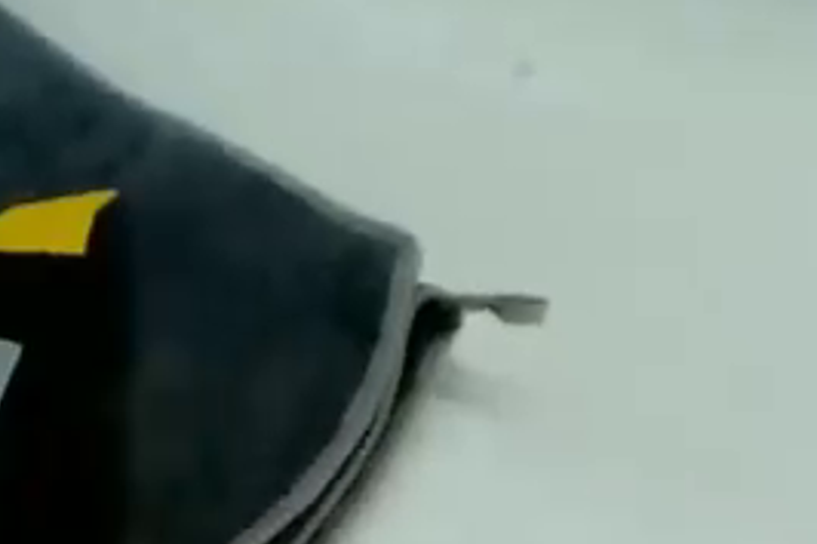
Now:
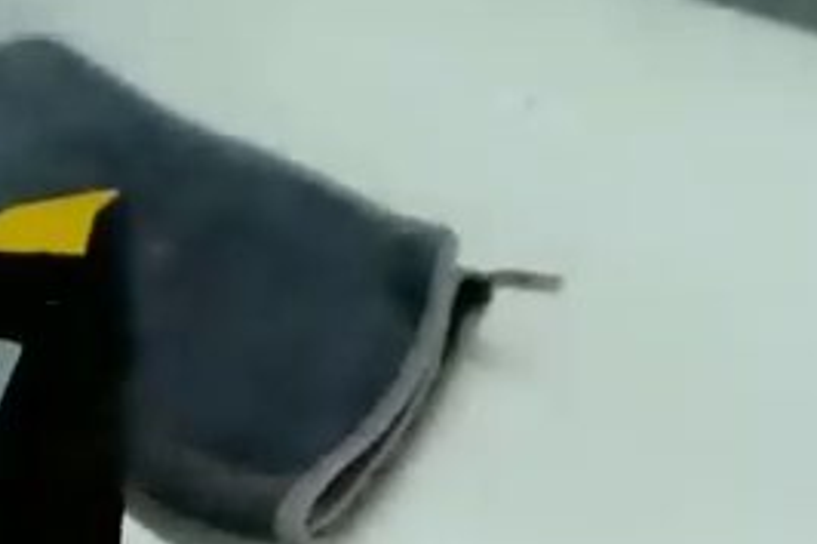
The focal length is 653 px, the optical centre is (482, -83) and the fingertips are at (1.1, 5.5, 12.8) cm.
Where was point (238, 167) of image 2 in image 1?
[177, 156]
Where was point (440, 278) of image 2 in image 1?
[398, 293]
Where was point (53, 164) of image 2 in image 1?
out of view
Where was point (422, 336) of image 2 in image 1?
[374, 368]
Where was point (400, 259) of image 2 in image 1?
[350, 274]
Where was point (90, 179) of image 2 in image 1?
[16, 172]
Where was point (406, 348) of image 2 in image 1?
[351, 389]
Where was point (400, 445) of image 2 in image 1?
[341, 506]
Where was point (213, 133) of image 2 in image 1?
[153, 116]
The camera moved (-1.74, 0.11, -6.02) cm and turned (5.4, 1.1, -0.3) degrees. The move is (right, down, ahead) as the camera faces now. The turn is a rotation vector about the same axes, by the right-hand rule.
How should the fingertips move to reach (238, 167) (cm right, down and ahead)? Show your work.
Same point in image 1: (177, 156)
Lens distortion: too large to triangulate
Depth: about 29.5 cm
Right of the camera: about -12.3 cm
Down from the camera: about 12.6 cm
Offset = (right, down, depth) - fingertips = (-12.3, 12.6, 29.5) - (1.1, 5.5, 12.8) = (-13.4, 7.1, 16.7) cm
Would closing now pinch that exact spot? no
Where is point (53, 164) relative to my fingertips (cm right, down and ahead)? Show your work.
Same point in image 1: out of view, so can't triangulate
Depth: about 25.0 cm
Right of the camera: about -20.8 cm
Down from the camera: about 12.0 cm
Offset = (right, down, depth) - fingertips = (-20.8, 12.0, 25.0) - (1.1, 5.5, 12.8) = (-21.9, 6.5, 12.2) cm
Would closing now pinch that exact spot? no
